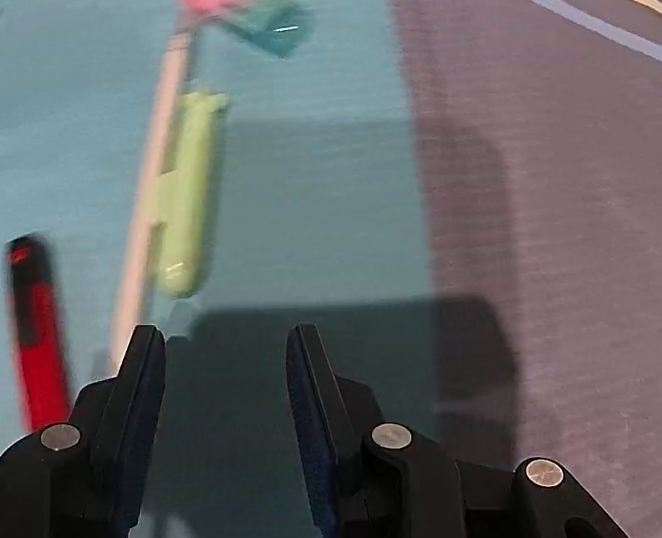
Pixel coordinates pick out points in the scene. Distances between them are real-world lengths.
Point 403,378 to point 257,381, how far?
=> 0.039 meters
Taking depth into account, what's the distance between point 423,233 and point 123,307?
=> 0.089 meters
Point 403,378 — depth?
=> 0.139 meters
